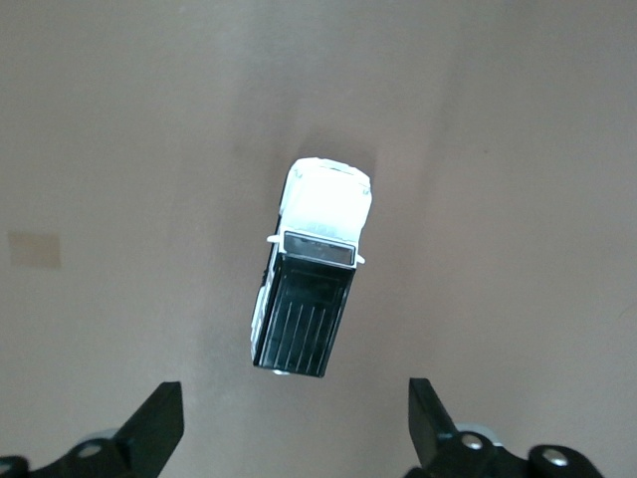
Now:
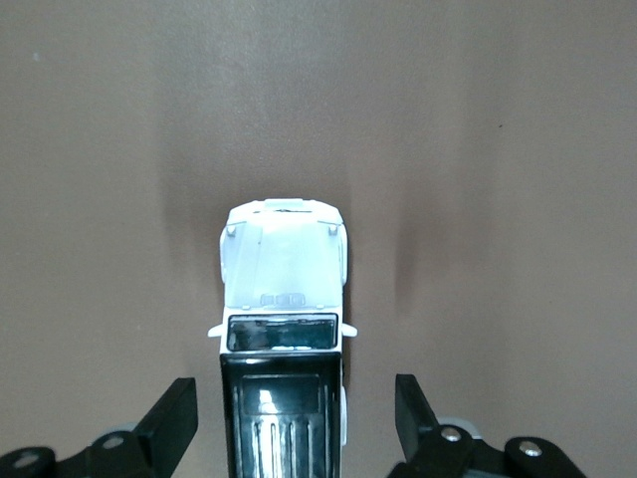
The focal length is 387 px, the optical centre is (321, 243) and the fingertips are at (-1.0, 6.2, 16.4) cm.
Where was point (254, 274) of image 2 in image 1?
[306, 207]
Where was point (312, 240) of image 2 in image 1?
[350, 194]
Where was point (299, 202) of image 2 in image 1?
[345, 166]
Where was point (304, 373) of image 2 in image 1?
[329, 276]
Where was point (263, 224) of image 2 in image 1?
[321, 175]
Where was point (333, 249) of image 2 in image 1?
[363, 204]
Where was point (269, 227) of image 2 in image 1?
[324, 178]
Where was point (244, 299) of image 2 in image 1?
[296, 222]
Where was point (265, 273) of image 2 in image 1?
[313, 208]
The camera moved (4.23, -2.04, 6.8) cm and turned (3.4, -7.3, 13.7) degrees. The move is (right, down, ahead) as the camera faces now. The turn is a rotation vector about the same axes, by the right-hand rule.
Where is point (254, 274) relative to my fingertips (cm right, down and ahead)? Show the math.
Match in image 1: (306, 207)
Lens distortion: small
Corrected for the turn = (306, 207) rotated by (-3.4, 7.3, -13.7) degrees = (350, 229)
Disparity in x = 350 - 254 = 96 px
Pixels from centre = 350 - 321 = 29 px
Depth = (focal length * move right - pixels from centre * move ahead) / disparity = (387 * 4.23 - 29 * 6.8) / 96 = (1637.01 - 197.2) / 96 = 1439.81 / 96 = 15.0 cm
Right of the camera = (x - centre x) * depth / focal length = (254 - 321) * 15.0 / 387 = -2.6 cm
Down from the camera = (y - centre y) * depth / focal length = (274 - 243) * 15.0 / 387 = 1.2 cm
Offset = (right, down, depth) - fingertips = (-2.6, 1.2, 15.0) - (-1.0, 6.2, 16.4) = (-1.6, -5.0, -1.4) cm
Is that point where the fingertips would close? no
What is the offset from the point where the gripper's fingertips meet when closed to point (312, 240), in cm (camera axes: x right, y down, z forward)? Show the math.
Match in image 1: (350, 194)
Lens distortion: small
Corrected for the turn = (350, 194) rotated by (-3.4, 7.3, -13.7) degrees = (390, 205)
Disparity in x = 390 - 312 = 78 px
Pixels from centre = 390 - 321 = 69 px
Depth = (focal length * move right - pixels from centre * move ahead) / disparity = (387 * 4.23 - 69 * 6.8) / 78 = (1637.01 - 469.2) / 78 = 1167.81 / 78 = 15.0 cm
Right of the camera = (x - centre x) * depth / focal length = (312 - 321) * 15.0 / 387 = -0.3 cm
Down from the camera = (y - centre y) * depth / focal length = (240 - 243) * 15.0 / 387 = -0.1 cm
Offset = (right, down, depth) - fingertips = (-0.3, -0.1, 15.0) - (-1.0, 6.2, 16.4) = (0.7, -6.3, -1.4) cm
Is that point where the fingertips would close? no
